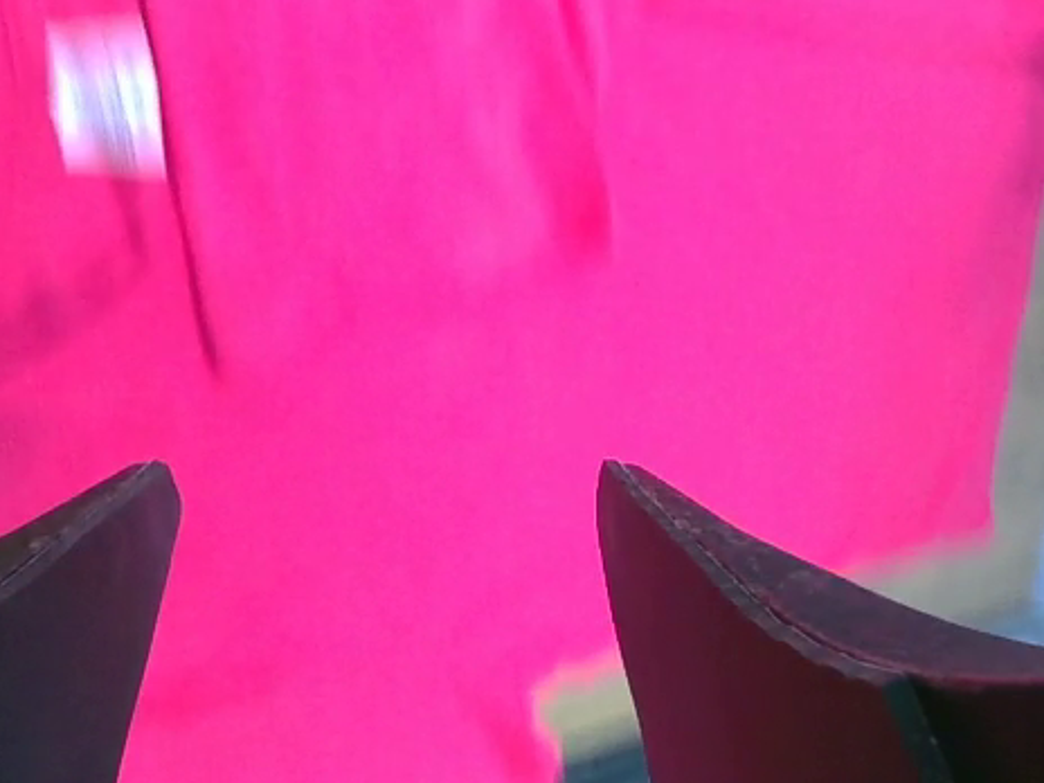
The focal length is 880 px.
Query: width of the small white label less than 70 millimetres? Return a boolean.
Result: True
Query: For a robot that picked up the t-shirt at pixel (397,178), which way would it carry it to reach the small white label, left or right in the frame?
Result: Left.
